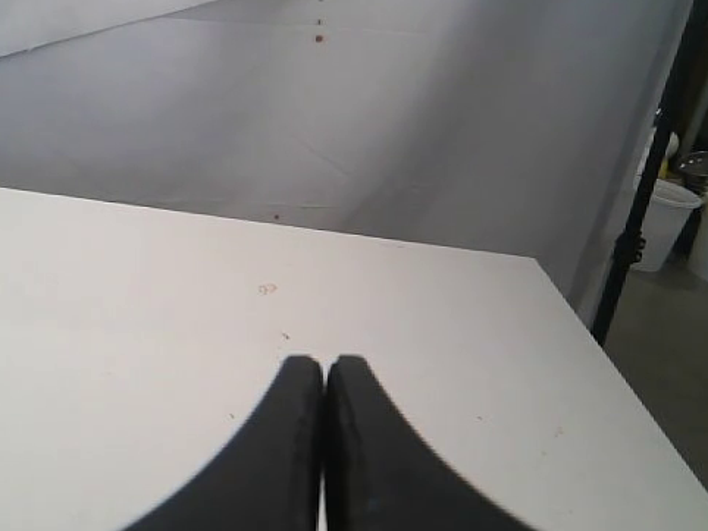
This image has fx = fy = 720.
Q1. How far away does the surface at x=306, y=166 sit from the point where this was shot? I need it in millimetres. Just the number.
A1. 983

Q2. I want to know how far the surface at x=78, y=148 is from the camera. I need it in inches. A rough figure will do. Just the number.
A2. 36

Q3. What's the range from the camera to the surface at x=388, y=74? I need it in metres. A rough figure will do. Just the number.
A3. 0.94

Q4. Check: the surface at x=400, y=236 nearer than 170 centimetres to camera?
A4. Yep

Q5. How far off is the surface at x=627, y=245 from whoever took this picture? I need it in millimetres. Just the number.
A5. 1016

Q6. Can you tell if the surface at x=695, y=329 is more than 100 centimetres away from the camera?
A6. Yep

